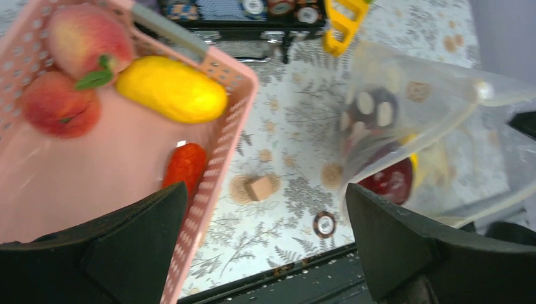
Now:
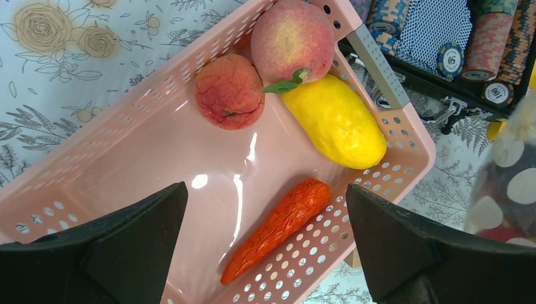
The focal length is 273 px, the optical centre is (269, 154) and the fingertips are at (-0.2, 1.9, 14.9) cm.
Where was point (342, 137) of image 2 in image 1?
[178, 98]
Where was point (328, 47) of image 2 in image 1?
[113, 31]
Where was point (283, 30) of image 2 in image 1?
[61, 32]
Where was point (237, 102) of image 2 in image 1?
[60, 107]
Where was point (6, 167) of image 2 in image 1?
out of view
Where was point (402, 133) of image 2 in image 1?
[226, 73]
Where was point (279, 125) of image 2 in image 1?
[130, 114]
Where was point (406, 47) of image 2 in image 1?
[208, 10]
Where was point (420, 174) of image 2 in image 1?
[251, 98]
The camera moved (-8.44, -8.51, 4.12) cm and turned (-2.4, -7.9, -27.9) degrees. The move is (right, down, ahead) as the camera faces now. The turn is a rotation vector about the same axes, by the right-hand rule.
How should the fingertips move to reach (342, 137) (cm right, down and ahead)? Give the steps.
In image 1: (178, 98)
Lens distortion: small
Without the rotation = (178, 98) rotated by (2.4, 7.9, 27.9) degrees = (254, 61)
Shift in x = 254 - 342 = -88 px
Pixels from centre = 254 - 269 = -15 px
Depth = (focal length · move right - pixels from centre · move ahead) / shift = (273 · (-8.44) - (-15) · 4.12) / (-88) = (-2304.12 - (-61.8)) / (-88) = -2242.32 / (-88) = 25.5 cm
Right of the camera = (x - centre x) · depth / focal length = (342 - 269) · 25.5 / 273 = 6.8 cm
Down from the camera = (y - centre y) · depth / focal length = (137 - 154) · 25.5 / 273 = -1.6 cm
Offset = (right, down, depth) - fingertips = (6.8, -1.6, 25.5) - (-0.2, 1.9, 14.9) = (7.0, -3.5, 10.6) cm
Between the fingers? no
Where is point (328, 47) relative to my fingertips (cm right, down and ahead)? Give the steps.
In image 1: (113, 31)
Lens distortion: small
Without the rotation = (113, 31) rotated by (2.4, 7.9, 27.9) degrees = (229, -25)
Shift in x = 229 - 328 = -99 px
Pixels from centre = 229 - 269 = -40 px
Depth = (focal length · move right - pixels from centre · move ahead) / shift = (273 · (-8.44) - (-40) · 4.12) / (-99) = (-2304.12 - (-164.8)) / (-99) = -2139.32 / (-99) = 21.6 cm
Right of the camera = (x - centre x) · depth / focal length = (328 - 269) · 21.6 / 273 = 4.7 cm
Down from the camera = (y - centre y) · depth / focal length = (47 - 154) · 21.6 / 273 = -8.5 cm
Offset = (right, down, depth) - fingertips = (4.7, -8.5, 21.6) - (-0.2, 1.9, 14.9) = (4.9, -10.4, 6.7) cm
Between the fingers? no
